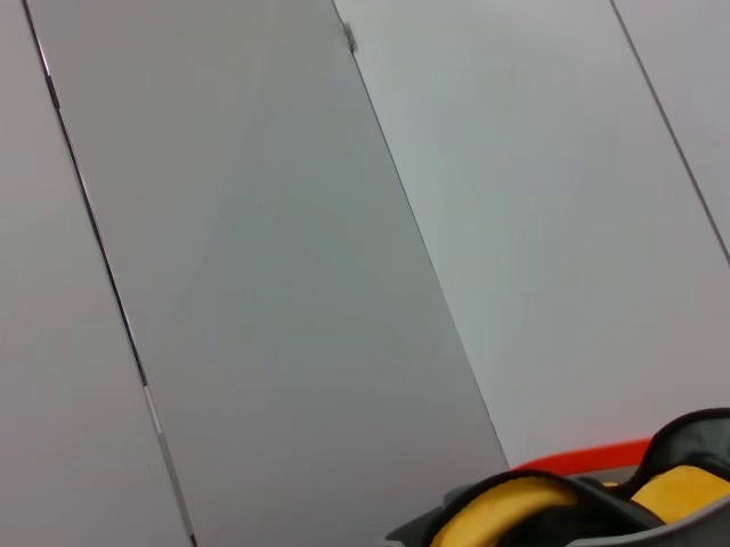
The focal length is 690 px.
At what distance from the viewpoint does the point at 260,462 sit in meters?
0.786

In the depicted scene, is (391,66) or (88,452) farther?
(391,66)

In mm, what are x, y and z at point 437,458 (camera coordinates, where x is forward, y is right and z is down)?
(856, 80, 227)

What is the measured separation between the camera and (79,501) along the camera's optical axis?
0.721 metres

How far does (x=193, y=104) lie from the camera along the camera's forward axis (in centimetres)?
86.0

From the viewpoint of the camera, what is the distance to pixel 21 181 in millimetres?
778

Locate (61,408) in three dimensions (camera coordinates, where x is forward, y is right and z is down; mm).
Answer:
(737, -329, 141)

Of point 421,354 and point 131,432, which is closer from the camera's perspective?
point 131,432

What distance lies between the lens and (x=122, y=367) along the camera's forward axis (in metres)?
0.764

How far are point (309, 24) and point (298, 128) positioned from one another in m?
0.154

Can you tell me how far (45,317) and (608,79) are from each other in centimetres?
64.5

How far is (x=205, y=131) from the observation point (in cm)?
85.6

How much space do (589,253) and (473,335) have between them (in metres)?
0.198

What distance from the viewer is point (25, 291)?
754 mm

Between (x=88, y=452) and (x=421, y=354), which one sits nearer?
(x=88, y=452)

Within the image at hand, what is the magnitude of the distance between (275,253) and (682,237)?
455 mm

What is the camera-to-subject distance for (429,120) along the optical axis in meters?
0.881

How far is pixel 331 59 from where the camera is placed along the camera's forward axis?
3.075 ft

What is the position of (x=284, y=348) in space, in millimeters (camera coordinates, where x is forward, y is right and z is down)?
(826, -105, 87)

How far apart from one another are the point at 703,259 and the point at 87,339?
2.109ft

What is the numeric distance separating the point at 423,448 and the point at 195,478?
0.895ft
